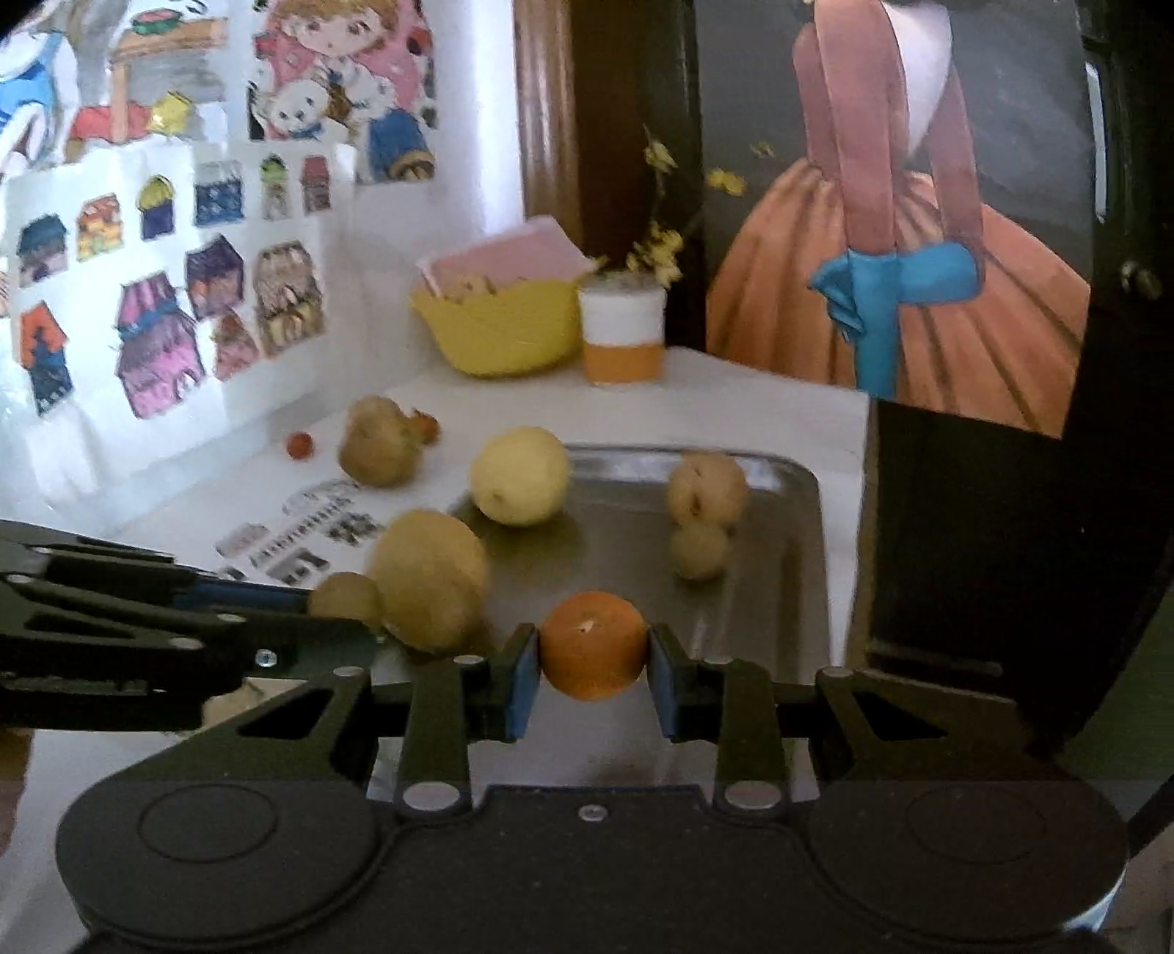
Tell me how wide the oval fruit seen at [519, 478] is. Report lengths in cm. Use a full sentence.

The oval fruit seen at [519, 478] is roughly 5.5 cm across.

Next: the small tan round fruit seen at [706, 485] or the tray, which is closer to the camera? Use a full sentence.

Weighing the small tan round fruit seen at [706, 485] against the tray for camera distance, the nearer is the tray.

